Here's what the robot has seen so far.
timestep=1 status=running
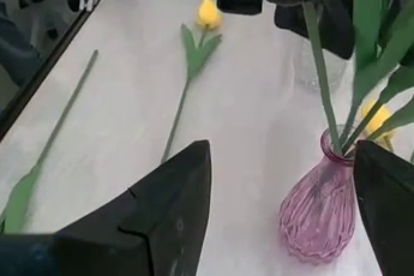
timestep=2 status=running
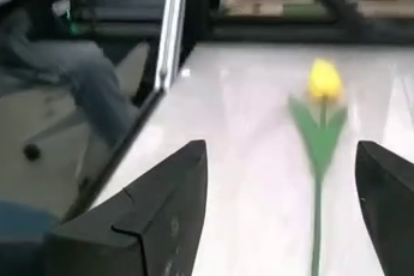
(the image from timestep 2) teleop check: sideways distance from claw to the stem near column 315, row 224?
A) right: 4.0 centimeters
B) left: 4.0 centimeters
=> A
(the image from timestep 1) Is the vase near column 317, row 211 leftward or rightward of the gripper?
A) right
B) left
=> A
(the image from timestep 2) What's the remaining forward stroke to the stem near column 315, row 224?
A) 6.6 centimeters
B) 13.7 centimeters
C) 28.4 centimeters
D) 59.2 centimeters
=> B
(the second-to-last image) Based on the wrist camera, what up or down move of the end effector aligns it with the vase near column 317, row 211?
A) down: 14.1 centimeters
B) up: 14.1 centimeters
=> A
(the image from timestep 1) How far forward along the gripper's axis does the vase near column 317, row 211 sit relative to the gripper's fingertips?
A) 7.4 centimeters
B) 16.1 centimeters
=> B
